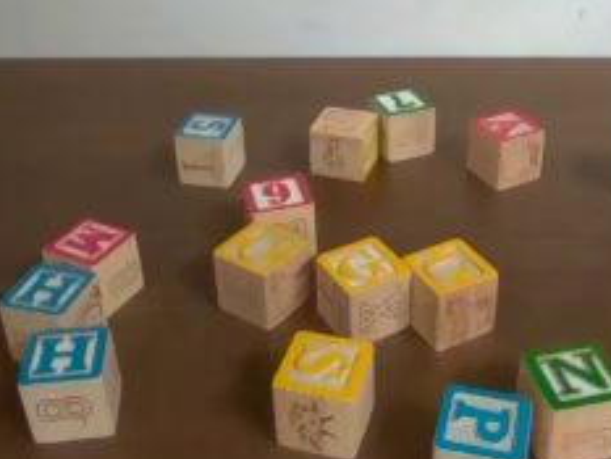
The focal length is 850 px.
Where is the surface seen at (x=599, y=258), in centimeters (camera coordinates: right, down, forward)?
(14.2, 1.4, 40.5)

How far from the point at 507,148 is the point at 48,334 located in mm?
250

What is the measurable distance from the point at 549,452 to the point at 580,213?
0.17 meters

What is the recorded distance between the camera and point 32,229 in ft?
1.48

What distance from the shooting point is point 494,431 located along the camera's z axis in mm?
282

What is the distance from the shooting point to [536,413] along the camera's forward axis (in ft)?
0.99

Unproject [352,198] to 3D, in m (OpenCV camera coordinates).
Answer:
(0.026, -0.017, 0.460)

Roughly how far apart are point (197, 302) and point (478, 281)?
128 millimetres

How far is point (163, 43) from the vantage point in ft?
2.06

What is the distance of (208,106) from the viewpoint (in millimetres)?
562

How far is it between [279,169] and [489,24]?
0.21 metres

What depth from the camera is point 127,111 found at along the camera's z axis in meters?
0.56

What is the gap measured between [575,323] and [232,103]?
286mm

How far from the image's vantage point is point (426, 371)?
0.35 m

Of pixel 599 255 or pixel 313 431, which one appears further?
pixel 599 255

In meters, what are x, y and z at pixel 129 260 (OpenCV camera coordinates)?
(-0.078, 0.014, 0.391)

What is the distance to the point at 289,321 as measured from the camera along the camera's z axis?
1.236ft

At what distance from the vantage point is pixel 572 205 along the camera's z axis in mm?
443

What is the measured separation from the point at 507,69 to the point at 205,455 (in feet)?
1.25
